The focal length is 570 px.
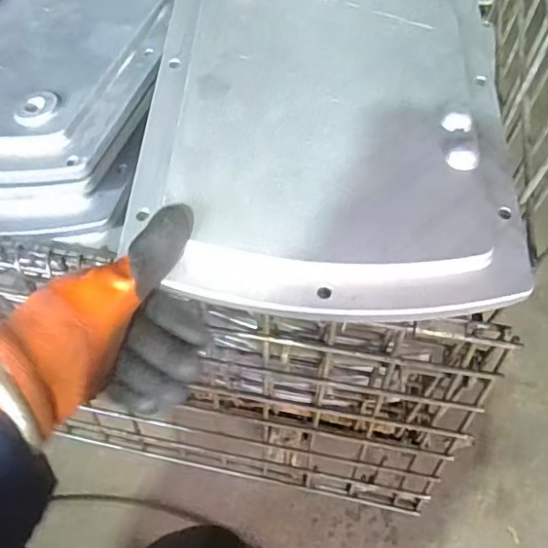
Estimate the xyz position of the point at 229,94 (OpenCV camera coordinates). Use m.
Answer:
(-0.034, -0.134, 0.421)

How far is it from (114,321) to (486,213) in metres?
0.26

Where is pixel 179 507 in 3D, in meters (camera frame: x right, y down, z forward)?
(-0.145, 0.357, 0.887)

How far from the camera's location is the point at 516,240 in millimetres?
387

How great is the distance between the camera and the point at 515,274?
37.2cm

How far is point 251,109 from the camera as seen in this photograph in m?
0.41

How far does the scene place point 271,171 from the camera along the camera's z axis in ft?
1.27

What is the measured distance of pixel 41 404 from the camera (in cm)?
31.2

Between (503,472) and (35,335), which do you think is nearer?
(35,335)

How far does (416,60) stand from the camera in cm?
45.5

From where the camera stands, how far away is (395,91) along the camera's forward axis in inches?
16.94

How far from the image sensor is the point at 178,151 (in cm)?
40.1

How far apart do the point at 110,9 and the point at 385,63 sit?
0.875ft

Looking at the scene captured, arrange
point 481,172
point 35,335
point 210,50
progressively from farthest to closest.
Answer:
point 210,50
point 481,172
point 35,335

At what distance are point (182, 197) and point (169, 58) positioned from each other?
14.8 centimetres

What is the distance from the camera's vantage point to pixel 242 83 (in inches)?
16.86

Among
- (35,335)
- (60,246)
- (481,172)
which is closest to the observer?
(35,335)

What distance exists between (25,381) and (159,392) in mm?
78

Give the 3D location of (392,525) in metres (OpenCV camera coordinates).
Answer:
(0.176, 0.371, 0.863)

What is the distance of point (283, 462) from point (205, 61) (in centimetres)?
47.9

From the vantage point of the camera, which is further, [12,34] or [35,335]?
[12,34]

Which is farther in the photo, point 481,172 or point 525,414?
point 525,414

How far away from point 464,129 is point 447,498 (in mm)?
661
